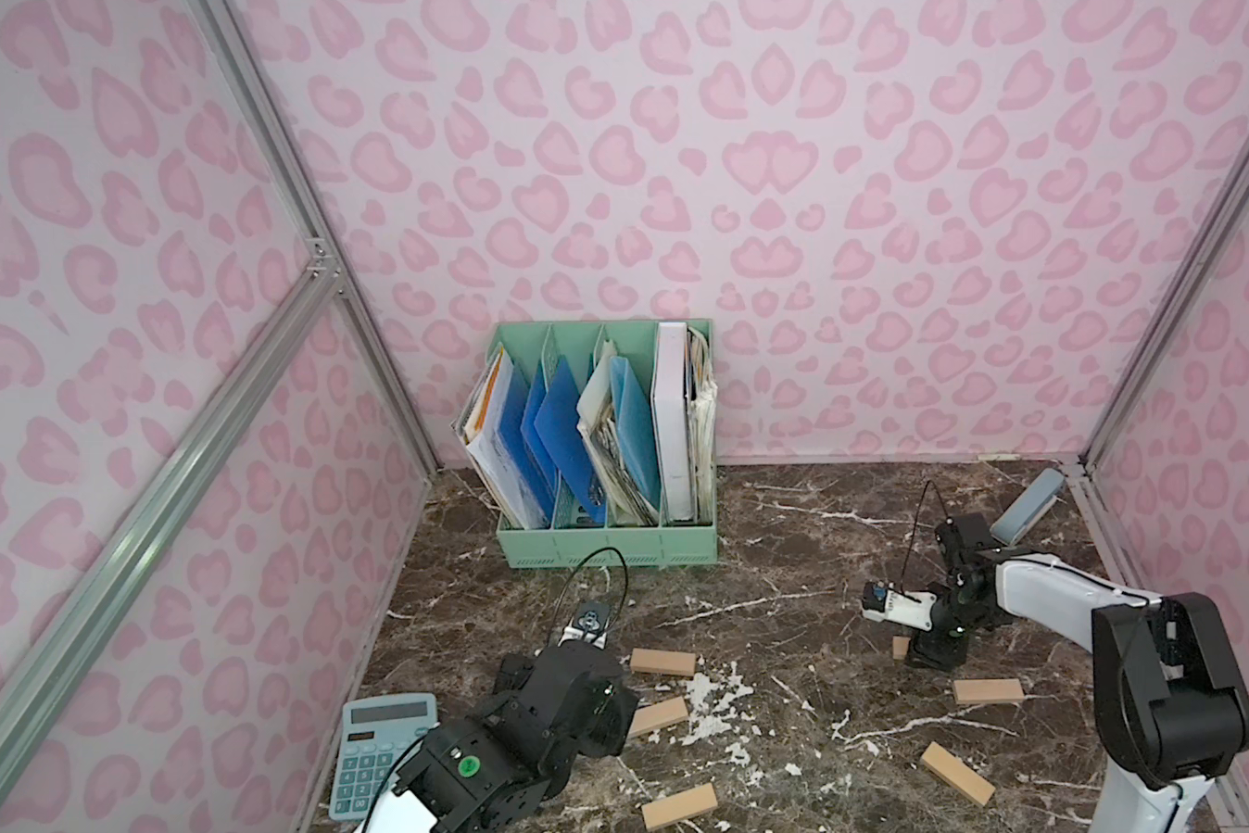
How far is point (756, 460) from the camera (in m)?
1.253
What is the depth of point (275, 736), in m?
0.869
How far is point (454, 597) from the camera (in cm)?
106.4
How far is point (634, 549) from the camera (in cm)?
106.5
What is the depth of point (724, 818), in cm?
85.1
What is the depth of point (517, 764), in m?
0.509
